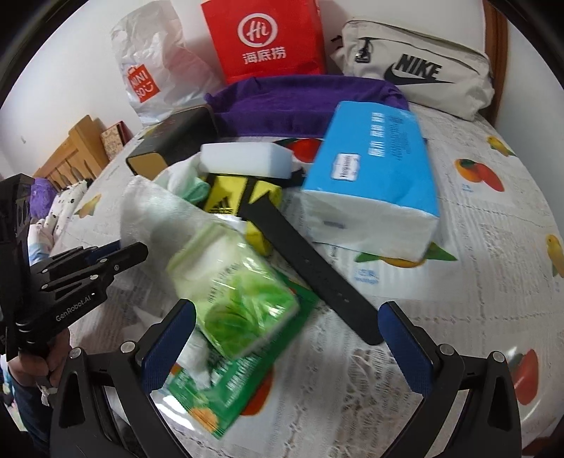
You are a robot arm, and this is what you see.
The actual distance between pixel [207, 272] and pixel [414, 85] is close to 45.2 cm.
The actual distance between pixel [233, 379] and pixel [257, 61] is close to 53.1 cm.
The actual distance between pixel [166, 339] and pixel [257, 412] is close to 8.1 cm.
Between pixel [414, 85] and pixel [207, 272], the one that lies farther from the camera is pixel [414, 85].
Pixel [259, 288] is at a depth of 11.6 cm.
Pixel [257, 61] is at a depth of 35.0 cm.
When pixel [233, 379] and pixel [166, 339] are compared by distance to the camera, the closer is pixel [166, 339].
